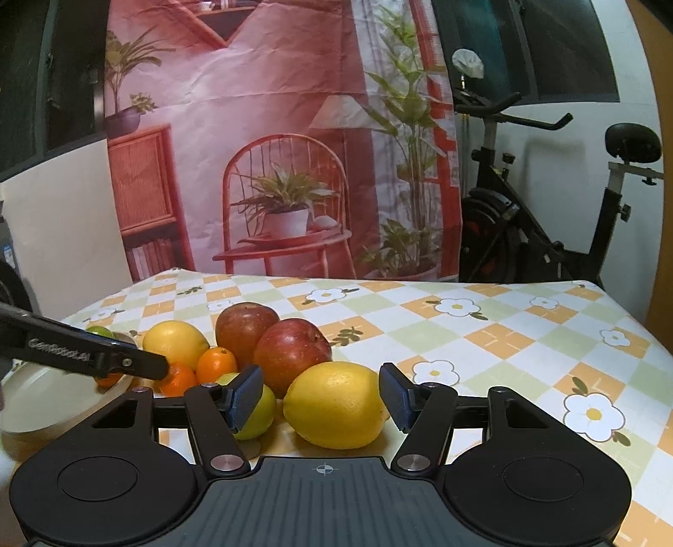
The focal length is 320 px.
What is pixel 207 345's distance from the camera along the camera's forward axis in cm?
27.9

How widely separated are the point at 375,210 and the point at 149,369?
1.002 meters

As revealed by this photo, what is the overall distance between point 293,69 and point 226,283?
753mm

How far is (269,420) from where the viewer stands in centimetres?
18.2

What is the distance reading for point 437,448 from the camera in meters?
0.061

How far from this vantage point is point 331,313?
15.24 inches

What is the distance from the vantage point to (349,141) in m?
1.000

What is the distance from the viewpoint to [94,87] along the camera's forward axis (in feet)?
3.057

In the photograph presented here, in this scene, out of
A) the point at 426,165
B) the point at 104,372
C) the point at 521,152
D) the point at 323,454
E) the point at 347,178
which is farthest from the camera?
the point at 521,152

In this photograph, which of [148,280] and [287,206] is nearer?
[148,280]

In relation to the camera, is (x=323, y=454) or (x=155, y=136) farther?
(x=155, y=136)

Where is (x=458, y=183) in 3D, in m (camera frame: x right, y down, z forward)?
(0.501, -0.374, 1.197)

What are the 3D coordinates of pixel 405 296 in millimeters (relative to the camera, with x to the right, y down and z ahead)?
(91, 30, 415)

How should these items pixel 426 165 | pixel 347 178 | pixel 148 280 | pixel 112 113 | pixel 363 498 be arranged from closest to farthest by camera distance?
pixel 363 498 < pixel 148 280 < pixel 112 113 < pixel 347 178 < pixel 426 165

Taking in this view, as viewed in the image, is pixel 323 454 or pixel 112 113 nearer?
pixel 323 454

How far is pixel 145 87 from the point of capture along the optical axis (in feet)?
2.302

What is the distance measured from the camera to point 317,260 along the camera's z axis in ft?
3.487

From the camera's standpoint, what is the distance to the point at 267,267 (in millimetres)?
1003

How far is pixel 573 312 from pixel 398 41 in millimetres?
1141

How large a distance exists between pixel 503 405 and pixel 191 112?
999mm

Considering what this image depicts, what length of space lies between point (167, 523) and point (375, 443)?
169mm

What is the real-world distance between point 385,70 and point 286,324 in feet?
3.619

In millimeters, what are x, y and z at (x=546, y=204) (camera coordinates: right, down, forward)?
(933, -322, 1160)
